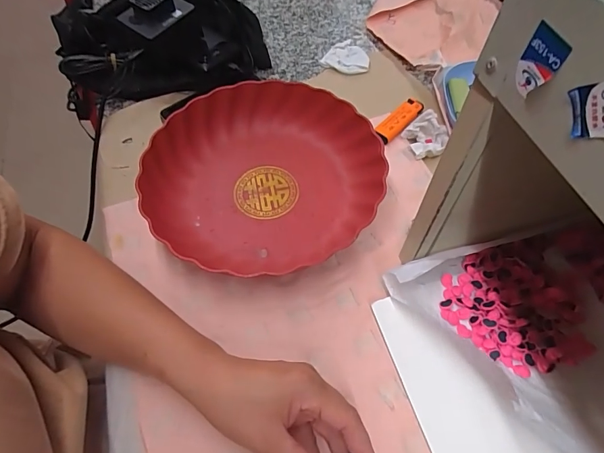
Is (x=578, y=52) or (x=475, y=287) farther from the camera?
(x=475, y=287)

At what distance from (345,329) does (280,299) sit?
66mm

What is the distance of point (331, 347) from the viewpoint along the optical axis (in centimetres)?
34.6

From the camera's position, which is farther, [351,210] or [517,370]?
[351,210]

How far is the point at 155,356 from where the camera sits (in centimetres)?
29.4

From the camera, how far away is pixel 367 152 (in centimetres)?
43.0

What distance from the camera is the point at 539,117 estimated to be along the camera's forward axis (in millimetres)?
173

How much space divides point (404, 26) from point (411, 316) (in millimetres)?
477

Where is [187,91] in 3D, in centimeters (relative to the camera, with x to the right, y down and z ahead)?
(-15.4, -18.2, 52.3)

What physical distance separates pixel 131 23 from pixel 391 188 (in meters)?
0.407

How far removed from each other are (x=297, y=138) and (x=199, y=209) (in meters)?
0.149

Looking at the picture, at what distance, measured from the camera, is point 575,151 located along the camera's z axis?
16.1cm

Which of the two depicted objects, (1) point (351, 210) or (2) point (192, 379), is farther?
(1) point (351, 210)

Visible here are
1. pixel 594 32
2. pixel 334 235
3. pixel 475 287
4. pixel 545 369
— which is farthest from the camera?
pixel 334 235

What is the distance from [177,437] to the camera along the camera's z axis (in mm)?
309

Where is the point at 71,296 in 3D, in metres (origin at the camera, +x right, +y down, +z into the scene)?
(-0.189, 0.058, 0.319)

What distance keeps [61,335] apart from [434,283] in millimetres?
325

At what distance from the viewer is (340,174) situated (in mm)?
452

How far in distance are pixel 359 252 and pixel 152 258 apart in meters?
0.210

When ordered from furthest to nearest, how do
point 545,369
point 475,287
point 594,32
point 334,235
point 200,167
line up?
point 200,167 → point 334,235 → point 475,287 → point 545,369 → point 594,32

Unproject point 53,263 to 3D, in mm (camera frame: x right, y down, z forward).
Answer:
(-211, 31, 329)

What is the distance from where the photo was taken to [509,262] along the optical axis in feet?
1.179

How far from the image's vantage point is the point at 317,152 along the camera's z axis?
47.2 cm
